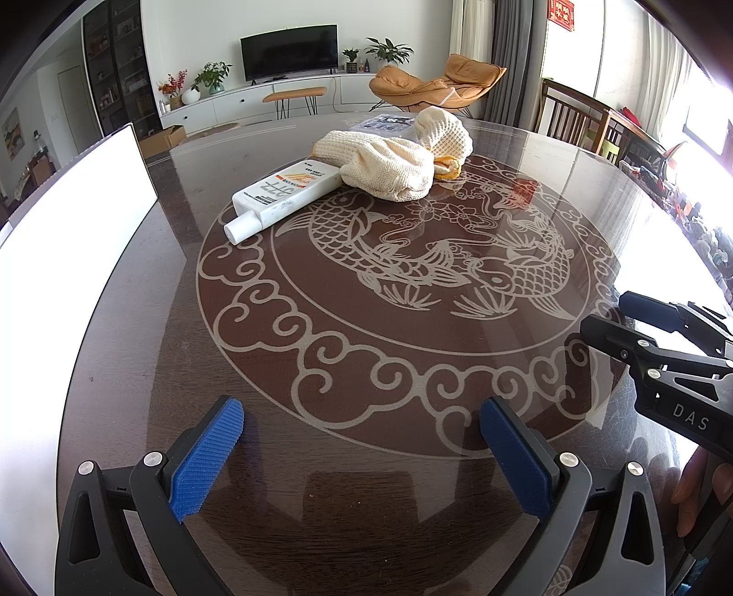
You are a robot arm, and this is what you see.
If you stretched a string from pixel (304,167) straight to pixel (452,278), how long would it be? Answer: 15.8 cm.
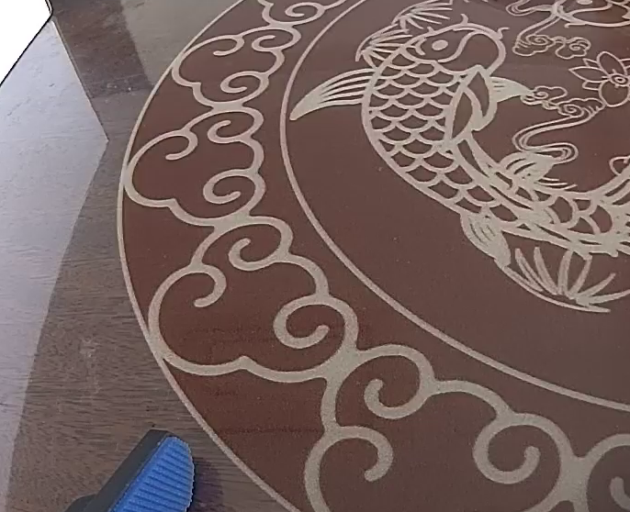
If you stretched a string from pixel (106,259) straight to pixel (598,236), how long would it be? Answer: 13.9 cm.
